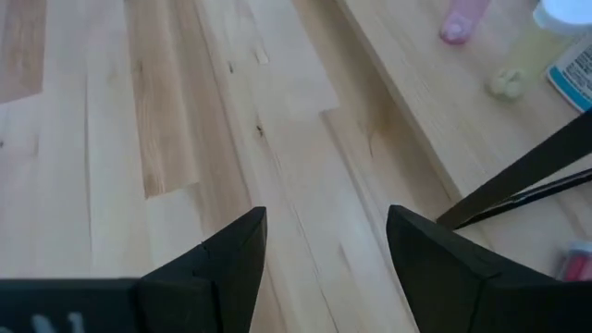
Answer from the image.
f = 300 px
### Say the move that gets the fingers lined up with the white cap at column 561, row 17.
It needs 12 centimetres to the right and 7 centimetres up.

### What's the forward offset of the white cap at column 561, row 17 from the fingertips along the tool axis?
The white cap at column 561, row 17: 6 centimetres.

